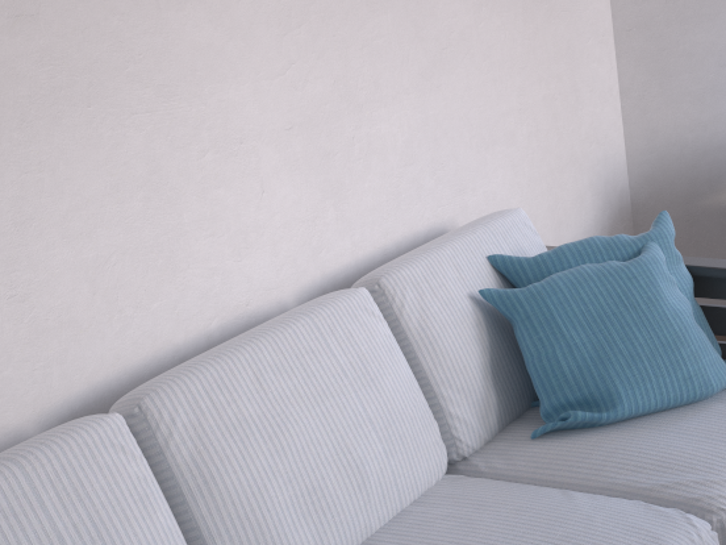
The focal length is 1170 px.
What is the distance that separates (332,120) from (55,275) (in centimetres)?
82

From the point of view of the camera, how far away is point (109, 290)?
194 centimetres

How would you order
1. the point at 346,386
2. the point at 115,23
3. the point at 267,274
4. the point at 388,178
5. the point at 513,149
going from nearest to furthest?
the point at 115,23 → the point at 346,386 → the point at 267,274 → the point at 388,178 → the point at 513,149

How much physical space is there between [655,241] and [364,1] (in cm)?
81

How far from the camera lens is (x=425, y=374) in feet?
7.53

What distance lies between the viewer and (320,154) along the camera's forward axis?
2.42 meters

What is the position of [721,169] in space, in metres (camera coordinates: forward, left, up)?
(3.85, -1.14, 0.33)

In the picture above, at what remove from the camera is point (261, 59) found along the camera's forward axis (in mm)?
2258

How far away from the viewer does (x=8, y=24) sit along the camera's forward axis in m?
1.75

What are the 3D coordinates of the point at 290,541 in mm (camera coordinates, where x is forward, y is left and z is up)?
(1852, 116, -422)

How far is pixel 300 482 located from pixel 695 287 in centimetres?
118

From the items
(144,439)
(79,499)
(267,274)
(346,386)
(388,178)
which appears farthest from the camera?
(388,178)

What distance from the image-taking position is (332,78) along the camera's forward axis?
2455 millimetres

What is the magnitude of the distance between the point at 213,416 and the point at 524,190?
1578mm

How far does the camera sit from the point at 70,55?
1.85 metres

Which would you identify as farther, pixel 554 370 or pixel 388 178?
pixel 388 178

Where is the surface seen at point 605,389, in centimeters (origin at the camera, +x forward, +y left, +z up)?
(232, -47, -22)

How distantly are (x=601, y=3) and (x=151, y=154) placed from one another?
79.8 inches

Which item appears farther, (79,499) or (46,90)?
(46,90)

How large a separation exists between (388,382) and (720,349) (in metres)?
0.82

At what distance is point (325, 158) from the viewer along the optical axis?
2.44 metres

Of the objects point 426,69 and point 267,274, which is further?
point 426,69

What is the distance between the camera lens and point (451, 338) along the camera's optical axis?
2.35 meters
